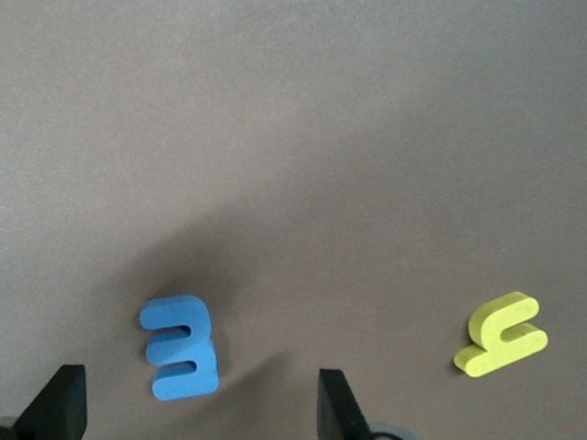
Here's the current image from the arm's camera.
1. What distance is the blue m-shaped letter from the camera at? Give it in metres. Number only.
0.174
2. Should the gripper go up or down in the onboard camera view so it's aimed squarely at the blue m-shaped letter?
up
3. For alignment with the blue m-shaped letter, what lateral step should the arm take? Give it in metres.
left by 0.007
